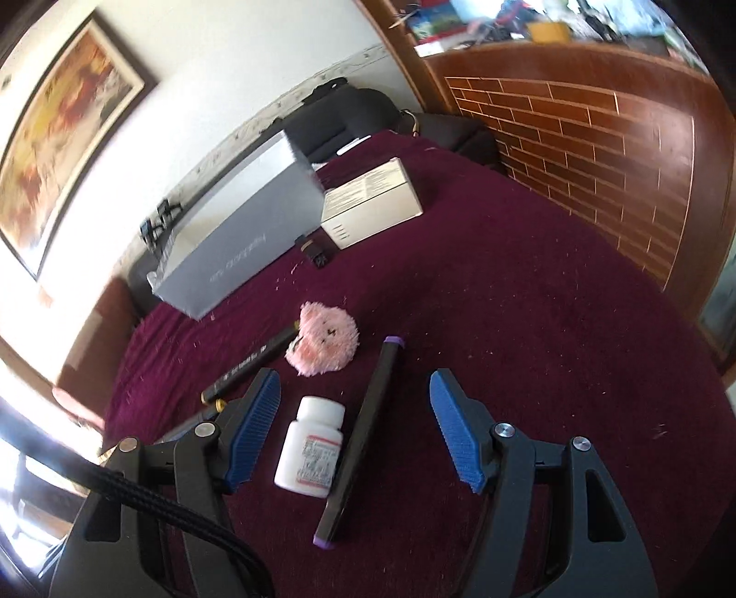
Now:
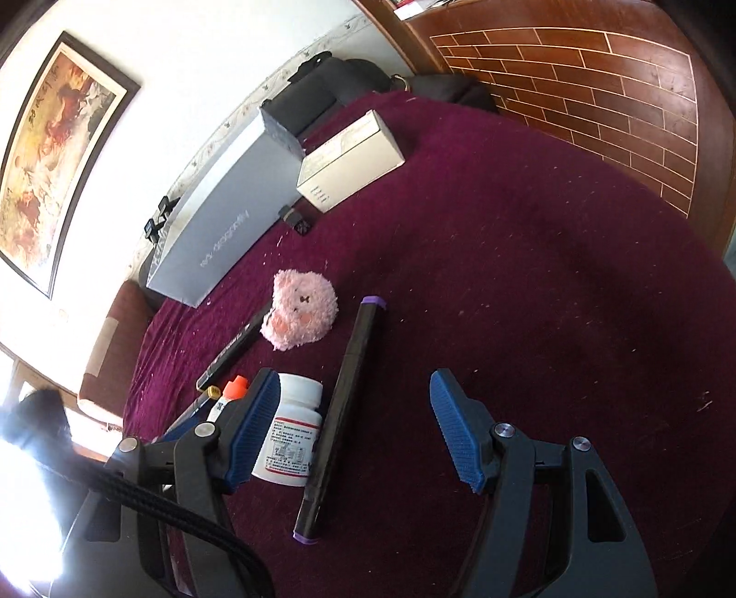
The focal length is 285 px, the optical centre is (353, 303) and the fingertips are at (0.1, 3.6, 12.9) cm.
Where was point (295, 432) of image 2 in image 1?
[324, 449]
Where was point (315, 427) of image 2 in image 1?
[339, 445]
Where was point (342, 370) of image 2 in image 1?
[366, 398]
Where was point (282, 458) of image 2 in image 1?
[312, 471]
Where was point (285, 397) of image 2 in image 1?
[315, 418]
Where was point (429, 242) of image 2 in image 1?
[444, 293]
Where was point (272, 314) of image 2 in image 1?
[299, 342]
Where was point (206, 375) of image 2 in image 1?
[213, 389]
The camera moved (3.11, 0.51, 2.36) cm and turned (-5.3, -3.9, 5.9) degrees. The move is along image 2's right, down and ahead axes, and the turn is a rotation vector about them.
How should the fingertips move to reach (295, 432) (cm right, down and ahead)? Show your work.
In image 1: (324, 449)
Lens distortion: large, but it has little effect on this depth
Corrected for the turn = (324, 449) rotated by (5.3, 3.9, -5.9) degrees = (357, 418)
Shift in x = 357 - 295 = 62 px
Pixels from centre = 357 - 353 = 4 px
Depth = (focal length · move right - pixels from centre · move ahead) / shift = (285 · 3.11 - 4 · 2.36) / 62 = (886.35 - 9.44) / 62 = 876.91 / 62 = 14.1 cm
Right of the camera ≈ -3.2 cm
Down from the camera ≈ 7.0 cm
Offset = (right, down, depth) - fingertips = (-3.2, 7.0, 14.1) - (0.1, 3.6, 12.9) = (-3.3, 3.4, 1.2) cm
Would closing now pinch that exact spot? no
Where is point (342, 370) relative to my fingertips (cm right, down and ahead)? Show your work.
In image 1: (366, 398)
Lens distortion: small
Corrected for the turn = (366, 398) rotated by (5.3, 3.9, -5.9) degrees = (393, 367)
Shift in x = 393 - 342 = 51 px
Pixels from centre = 393 - 353 = 40 px
Depth = (focal length · move right - pixels from centre · move ahead) / shift = (285 · 3.11 - 40 · 2.36) / 51 = (886.35 - 94.4) / 51 = 791.95 / 51 = 15.5 cm
Right of the camera = (x - centre x) · depth / focal length = (342 - 353) · 15.5 / 285 = -0.6 cm
Down from the camera = (y - centre y) · depth / focal length = (370 - 303) · 15.5 / 285 = 3.6 cm
Offset = (right, down, depth) - fingertips = (-0.6, 3.6, 15.5) - (0.1, 3.6, 12.9) = (-0.7, 0.0, 2.6) cm
Would closing now pinch that exact spot? no
